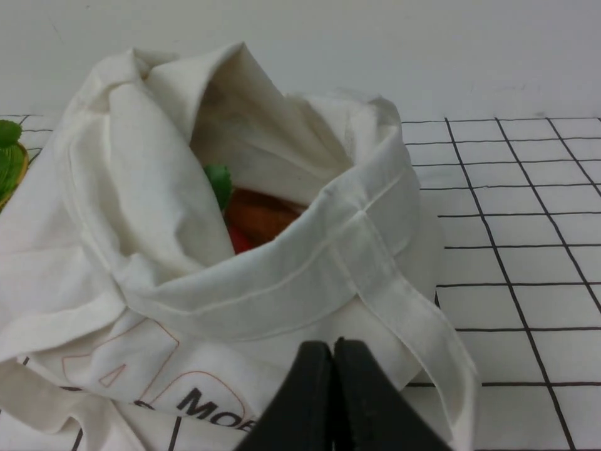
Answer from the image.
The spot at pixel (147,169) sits 22.5 centimetres from the camera.
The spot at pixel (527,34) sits 54.0 centimetres from the camera.
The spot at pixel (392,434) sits 7.7 centimetres from the camera.
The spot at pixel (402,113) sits 59.4 centimetres from the camera.
